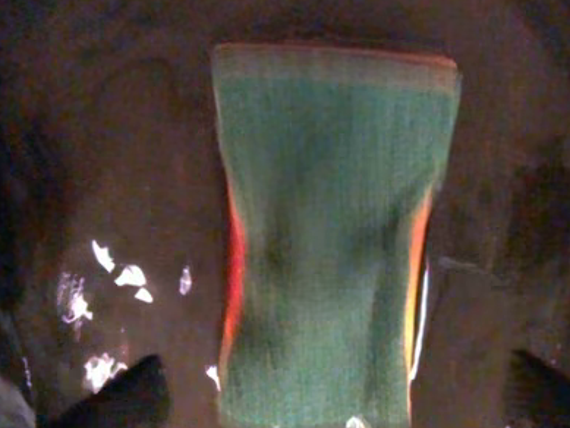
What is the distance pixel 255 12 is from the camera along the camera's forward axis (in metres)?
0.13

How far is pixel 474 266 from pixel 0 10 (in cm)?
15.1

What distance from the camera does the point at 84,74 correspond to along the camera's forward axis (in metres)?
0.14

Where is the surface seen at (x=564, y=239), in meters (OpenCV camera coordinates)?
(0.084, 0.008, 0.134)

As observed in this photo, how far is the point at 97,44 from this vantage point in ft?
0.45

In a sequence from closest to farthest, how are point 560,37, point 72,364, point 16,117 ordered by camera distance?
1. point 560,37
2. point 16,117
3. point 72,364

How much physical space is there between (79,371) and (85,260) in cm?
4.0

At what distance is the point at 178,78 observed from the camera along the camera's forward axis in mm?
138

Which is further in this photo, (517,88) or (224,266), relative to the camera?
(224,266)

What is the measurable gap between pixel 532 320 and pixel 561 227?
0.03 meters

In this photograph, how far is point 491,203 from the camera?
13.4 centimetres

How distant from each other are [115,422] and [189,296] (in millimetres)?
76

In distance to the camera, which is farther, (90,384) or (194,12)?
(90,384)

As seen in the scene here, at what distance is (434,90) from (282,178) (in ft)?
0.15

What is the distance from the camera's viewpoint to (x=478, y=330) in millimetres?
145

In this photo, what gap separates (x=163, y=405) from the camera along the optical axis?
4.02 inches

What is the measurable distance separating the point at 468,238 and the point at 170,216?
90mm

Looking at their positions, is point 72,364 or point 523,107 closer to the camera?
point 523,107

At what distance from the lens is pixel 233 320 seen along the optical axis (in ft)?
0.47

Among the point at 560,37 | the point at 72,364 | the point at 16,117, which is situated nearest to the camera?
the point at 560,37

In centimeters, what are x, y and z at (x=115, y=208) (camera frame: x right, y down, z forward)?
(-5.1, -0.2, 15.0)

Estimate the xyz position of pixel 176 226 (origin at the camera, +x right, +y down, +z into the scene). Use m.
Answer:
(-0.032, 0.004, 0.149)

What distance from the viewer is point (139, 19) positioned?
13.5 cm
